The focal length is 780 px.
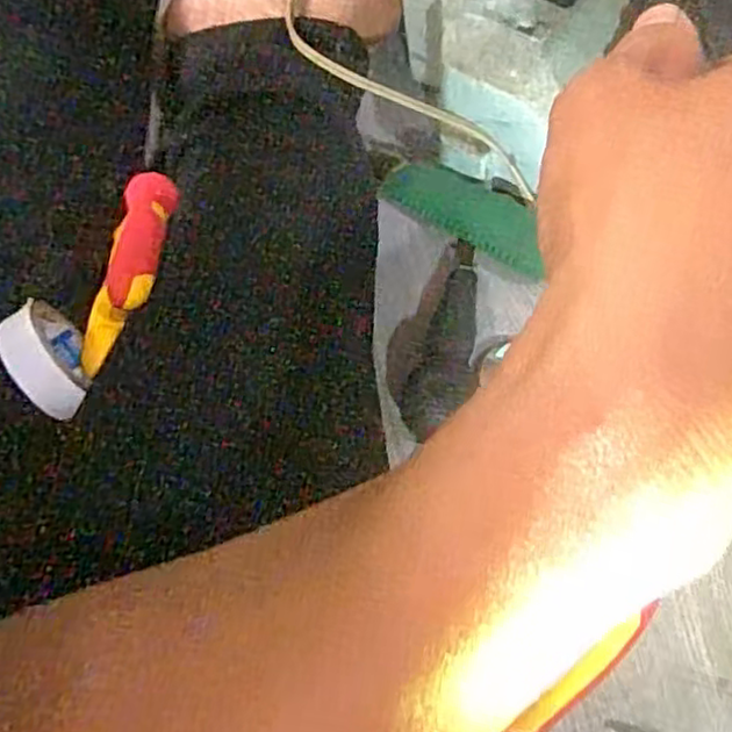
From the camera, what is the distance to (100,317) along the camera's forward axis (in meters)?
0.383

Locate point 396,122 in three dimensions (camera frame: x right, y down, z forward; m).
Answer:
(0.020, -0.156, 0.481)

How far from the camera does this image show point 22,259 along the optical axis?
0.400m

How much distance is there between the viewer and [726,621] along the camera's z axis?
36.8 centimetres

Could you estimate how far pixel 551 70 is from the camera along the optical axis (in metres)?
0.374

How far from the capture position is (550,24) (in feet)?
1.258

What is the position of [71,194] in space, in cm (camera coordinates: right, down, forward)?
(-14.8, -8.9, 41.2)

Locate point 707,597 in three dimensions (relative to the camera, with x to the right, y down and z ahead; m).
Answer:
(0.165, 0.111, 0.372)

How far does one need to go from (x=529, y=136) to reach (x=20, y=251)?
0.849ft

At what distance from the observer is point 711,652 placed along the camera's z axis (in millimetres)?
364

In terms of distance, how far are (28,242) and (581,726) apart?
0.345 m

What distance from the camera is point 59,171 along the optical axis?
1.335 ft

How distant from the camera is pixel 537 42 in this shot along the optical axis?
1.249 feet

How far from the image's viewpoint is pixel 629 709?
0.357 metres
